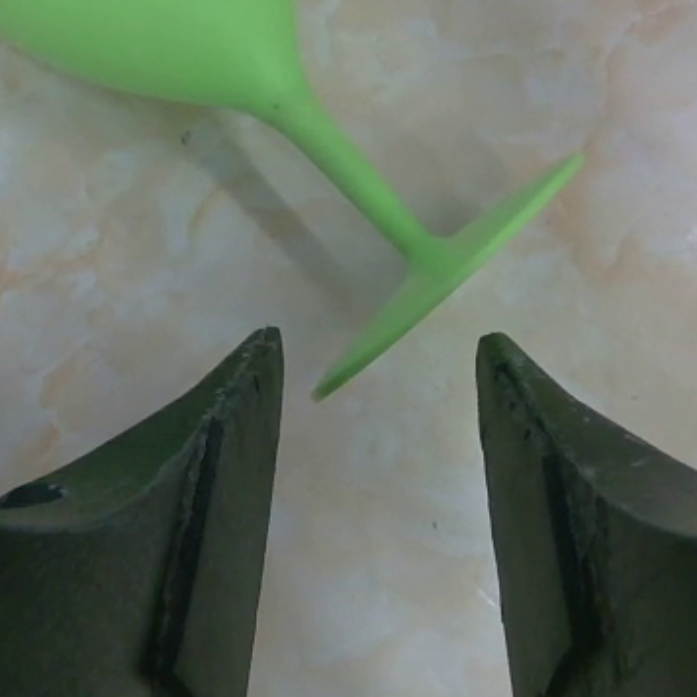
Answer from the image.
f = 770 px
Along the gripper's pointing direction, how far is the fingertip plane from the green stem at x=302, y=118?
1.8 inches.
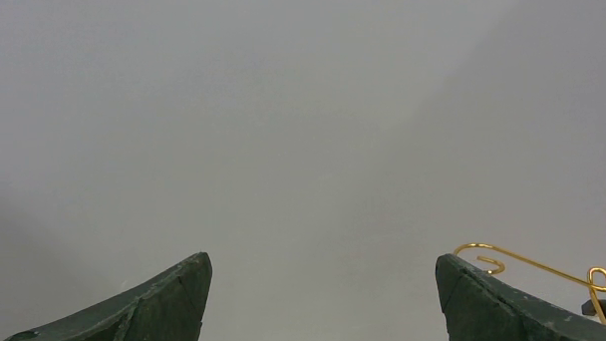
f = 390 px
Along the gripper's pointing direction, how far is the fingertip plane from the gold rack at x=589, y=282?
3.9 inches.
